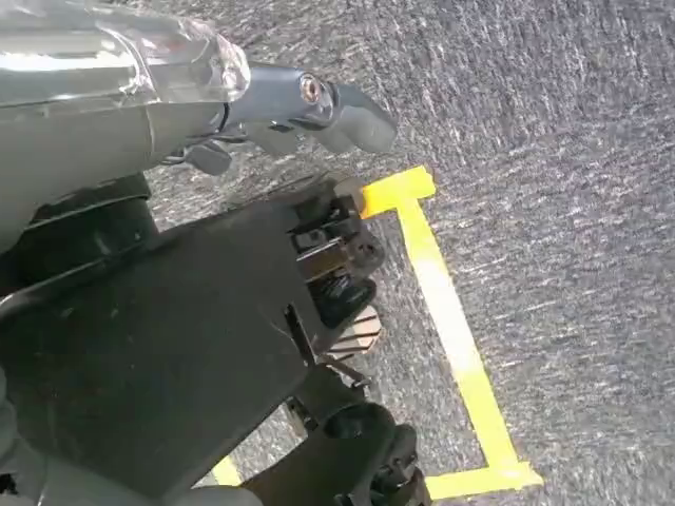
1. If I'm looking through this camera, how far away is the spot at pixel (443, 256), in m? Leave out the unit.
0.498
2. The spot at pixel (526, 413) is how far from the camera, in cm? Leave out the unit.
50.8
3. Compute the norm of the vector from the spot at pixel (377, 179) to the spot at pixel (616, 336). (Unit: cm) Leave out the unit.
28.6
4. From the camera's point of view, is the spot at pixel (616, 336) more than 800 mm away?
No
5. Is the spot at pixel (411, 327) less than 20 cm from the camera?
No
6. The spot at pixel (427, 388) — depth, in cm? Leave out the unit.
52.2
